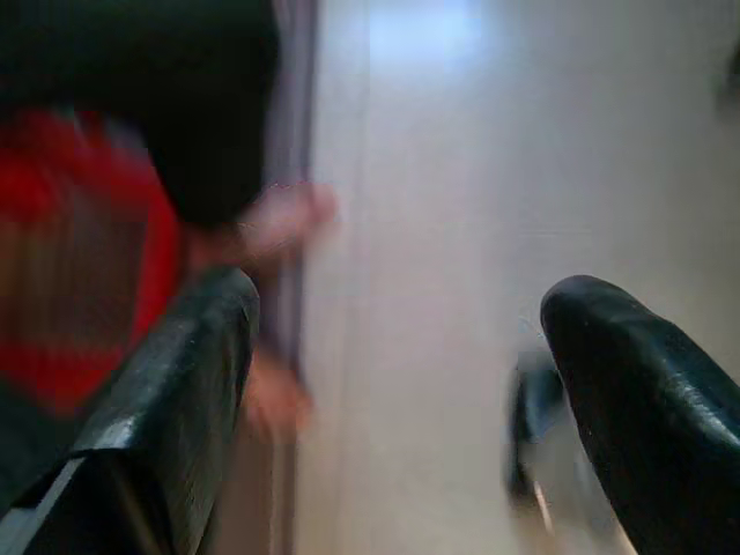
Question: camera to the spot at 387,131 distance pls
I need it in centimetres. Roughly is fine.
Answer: Approx. 72 centimetres.

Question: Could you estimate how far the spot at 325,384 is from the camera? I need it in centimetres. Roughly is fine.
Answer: Approx. 68 centimetres.

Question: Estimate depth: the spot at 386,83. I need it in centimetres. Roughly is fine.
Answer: Approx. 73 centimetres.

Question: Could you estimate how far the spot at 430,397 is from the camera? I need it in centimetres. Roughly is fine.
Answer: Approx. 67 centimetres.

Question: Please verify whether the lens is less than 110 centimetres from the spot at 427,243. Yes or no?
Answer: Yes.

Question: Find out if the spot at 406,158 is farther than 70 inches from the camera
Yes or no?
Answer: No.

